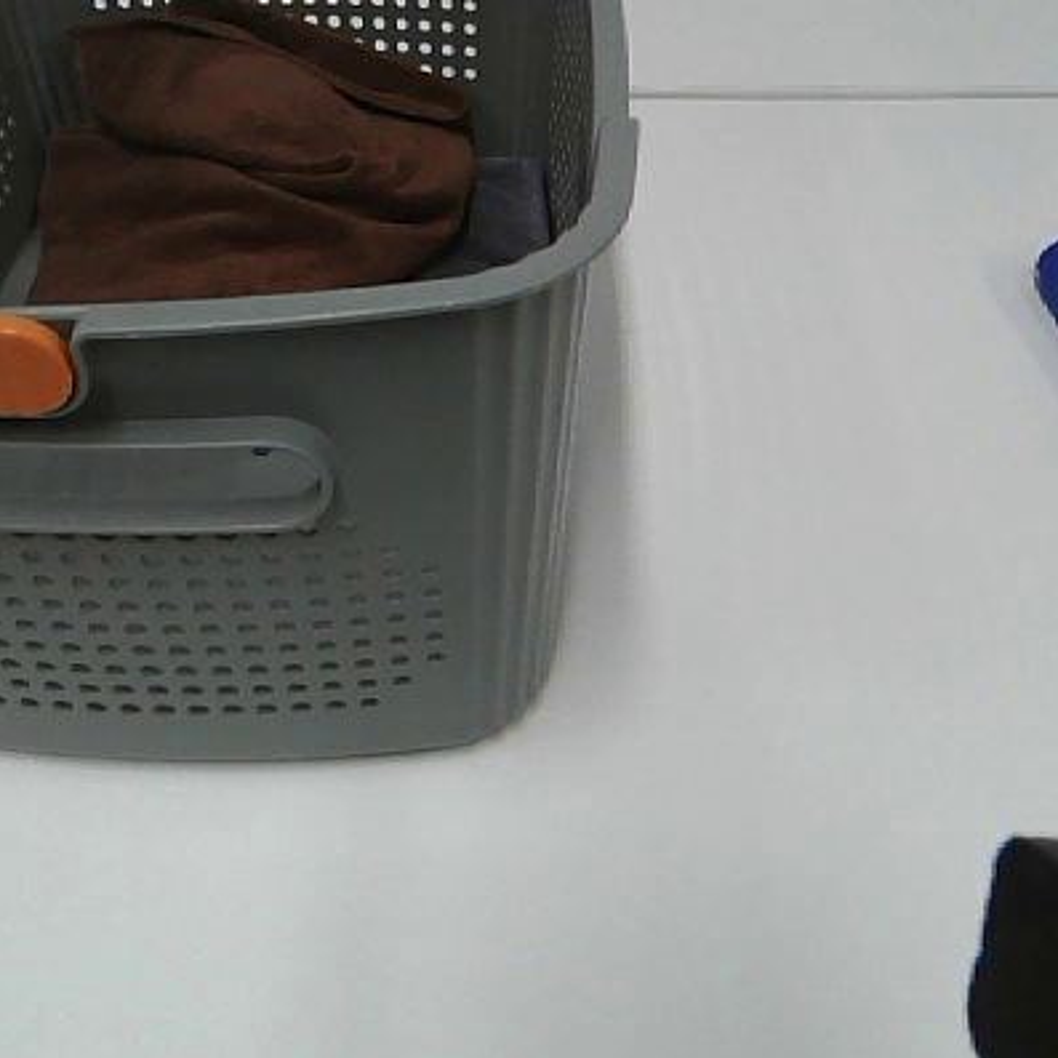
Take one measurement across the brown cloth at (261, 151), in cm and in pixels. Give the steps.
True span ≈ 21.3 cm
Endpoints: (49, 151), (473, 151)
Apparent span = 473 - 49 = 424 px
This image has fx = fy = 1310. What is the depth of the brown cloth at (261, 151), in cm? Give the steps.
Distance from the camera = focal length * true span / apparent span = 1310 * 21.3 / 424 = 65.8 cm
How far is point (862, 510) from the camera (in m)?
0.53
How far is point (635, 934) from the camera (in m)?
0.42
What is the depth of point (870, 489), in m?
0.54
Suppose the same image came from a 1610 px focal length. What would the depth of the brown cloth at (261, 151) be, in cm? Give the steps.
Distance from the camera = focal length * true span / apparent span = 1610 * 21.3 / 424 = 80.9 cm
